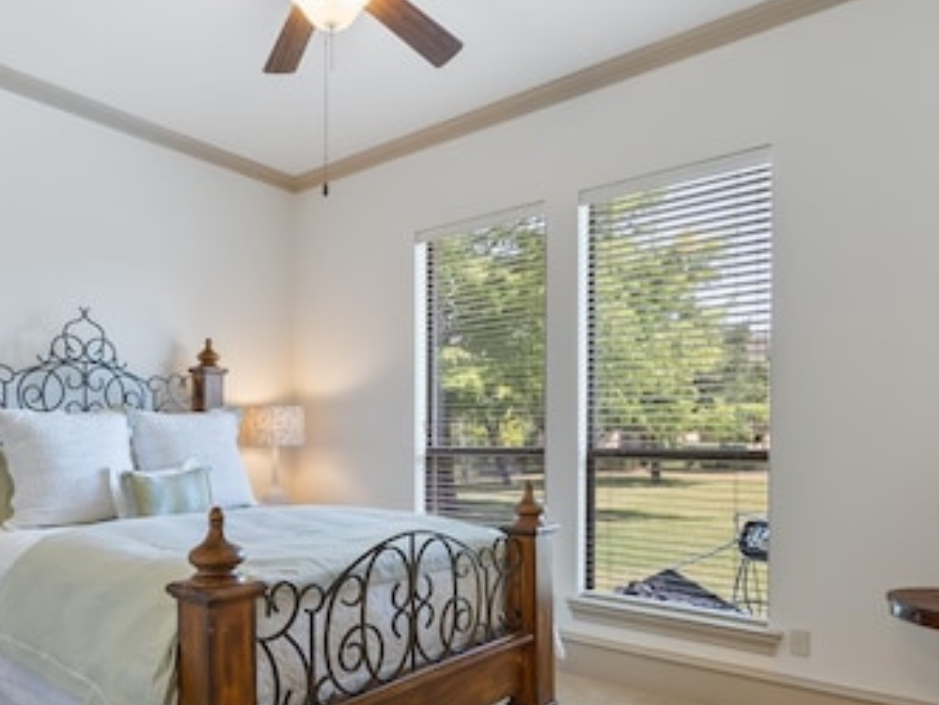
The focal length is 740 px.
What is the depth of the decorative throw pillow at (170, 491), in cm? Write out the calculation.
Endpoints: (120, 495), (211, 487)
Physical size ≈ 37.8 cm
Size in pixels = √((211 − 120)² + (495 − 487)²) = 91 px
Depth = focal length × physical size / size in pixels = 740 × 37.8 / 91 = 307.4 cm
